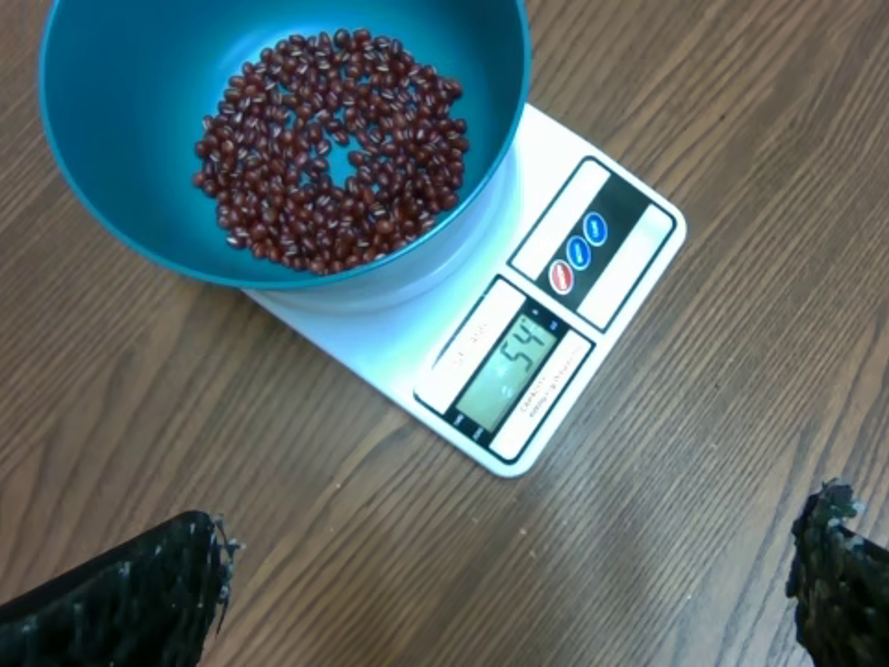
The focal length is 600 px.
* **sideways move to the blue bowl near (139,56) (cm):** left by 14.8
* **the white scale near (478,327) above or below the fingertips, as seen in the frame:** above
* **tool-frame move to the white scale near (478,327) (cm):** left by 1.6, down by 4.3, forward by 17.4
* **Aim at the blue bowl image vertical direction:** up
